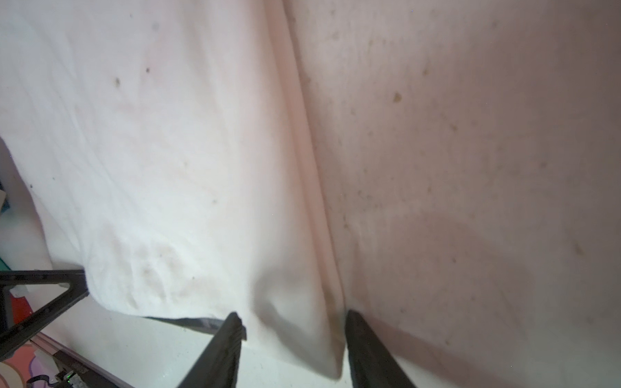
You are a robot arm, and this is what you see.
estimated depth of the spot at (172, 48) (millimetres): 72
real distance the cloth at (171, 166) to the spot at (172, 48) (millimetres): 39
the cloth at (171, 166) depth from viewpoint (millimetres): 87
depth of the spot at (449, 332) (millimetres): 83
farther one between the spot at (329, 164) and the spot at (68, 67): spot at (68, 67)
front-most of the spot at (251, 368), the spot at (198, 237): spot at (198, 237)
depth to the spot at (100, 51) (millimetres): 87
